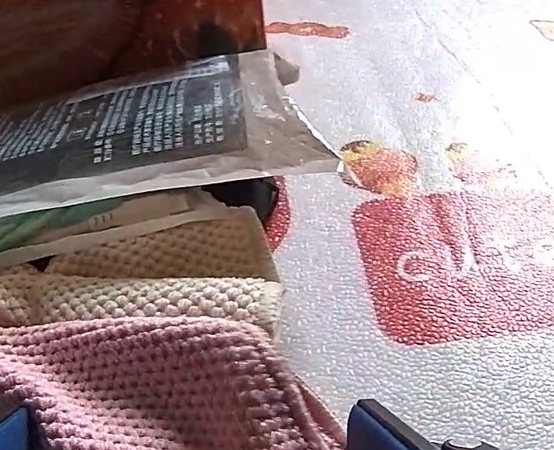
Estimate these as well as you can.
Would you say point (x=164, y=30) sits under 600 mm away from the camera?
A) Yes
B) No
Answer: A
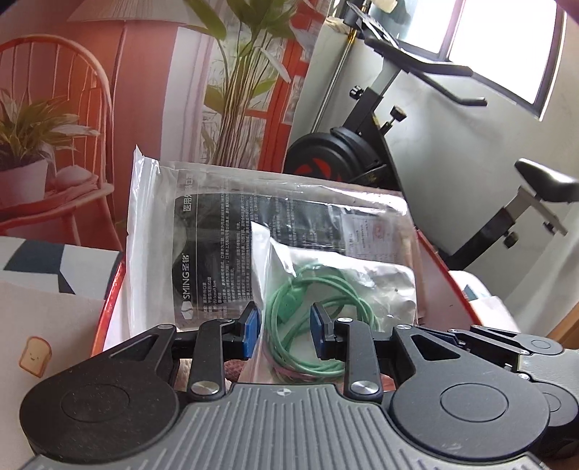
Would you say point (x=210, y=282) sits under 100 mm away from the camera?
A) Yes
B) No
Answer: B
